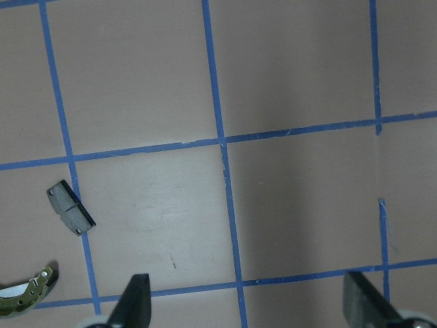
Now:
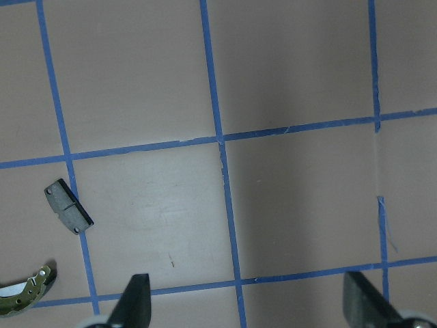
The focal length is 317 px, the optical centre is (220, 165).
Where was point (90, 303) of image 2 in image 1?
[91, 304]
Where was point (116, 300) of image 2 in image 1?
[117, 301]
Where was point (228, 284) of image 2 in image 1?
[229, 286]
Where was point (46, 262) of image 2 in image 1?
[48, 263]
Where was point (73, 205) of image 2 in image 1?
[75, 206]
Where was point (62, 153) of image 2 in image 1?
[64, 154]
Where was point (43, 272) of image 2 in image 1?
[45, 274]
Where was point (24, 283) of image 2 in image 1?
[26, 284]
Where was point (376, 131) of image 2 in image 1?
[377, 134]
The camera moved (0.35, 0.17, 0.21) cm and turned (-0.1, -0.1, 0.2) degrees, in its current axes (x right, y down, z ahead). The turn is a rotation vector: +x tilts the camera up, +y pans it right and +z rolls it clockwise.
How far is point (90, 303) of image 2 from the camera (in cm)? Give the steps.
In image 1: (91, 304)
Lens distortion: small
Without the rotation = (91, 304) rotated by (0.1, 0.1, -0.2) degrees = (92, 304)
Parallax in x = 92 - 90 = 2 px, too small to triangulate
Estimated depth ~ 53.0 cm
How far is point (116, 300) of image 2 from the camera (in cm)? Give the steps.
In image 1: (117, 301)
Lens distortion: small
Without the rotation = (117, 301) rotated by (0.1, 0.1, -0.2) degrees = (118, 301)
Parallax in x = 118 - 116 = 2 px, too small to triangulate
Estimated depth ~ 52.8 cm
